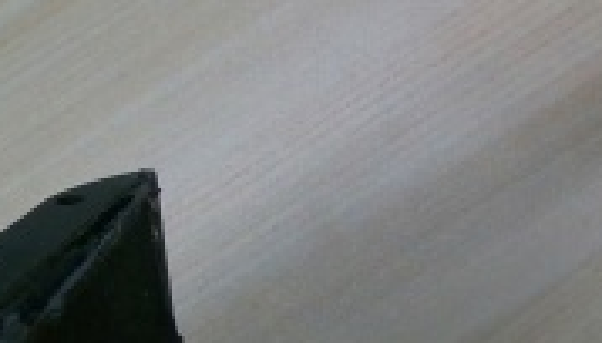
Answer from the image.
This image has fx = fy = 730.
Q1. From where this photo was taken, how far away is the table near (411,176) in cm? Leave out the unit.
A1. 14.5

Q2. By what amount is pixel (85,15) deeper than pixel (314,334) in cm? Leave out the unit.
A2. 4.0

Q3. Find the real distance, not the image one, between pixel (85,15) and the table near (411,176). I need it in cm. Leave out the unit.
A3. 8.8

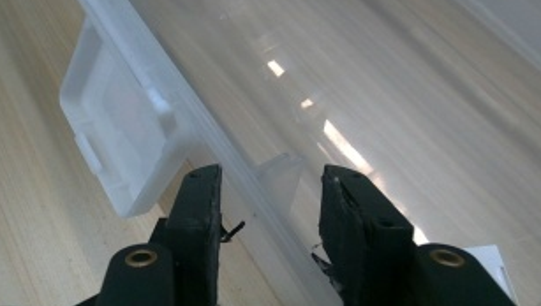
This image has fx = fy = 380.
Q4. From where this photo was taken, how far away is the latch near (117,134) in cm? Leave out the unit.
A4. 14.2

Q5. By what amount is pixel (221,259) deeper than pixel (111,30) in cm? Leave out the unit.
A5. 7.4

Q6. Find the real distance, not the image one, between pixel (88,99) and the latch near (117,134). I need it in cm. Leave out the unit.
A6. 2.5

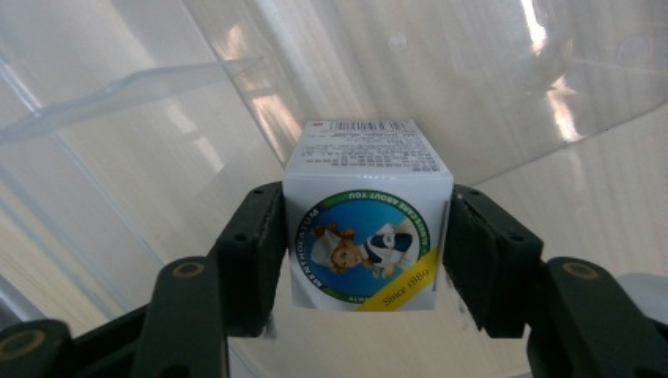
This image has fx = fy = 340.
Q7. From where this photo was taken, how far away is the small white box near (366,196) in cm? Leave out the unit.
A7. 7.9

Q8. By what amount is pixel (74,255) deeper than pixel (303,43) in cm? Leave out the unit.
A8. 4.7

Q9. Find the real distance, not the image one, between the small white box near (366,196) and pixel (24,18). I need it in cm. Leave out the unit.
A9. 16.4

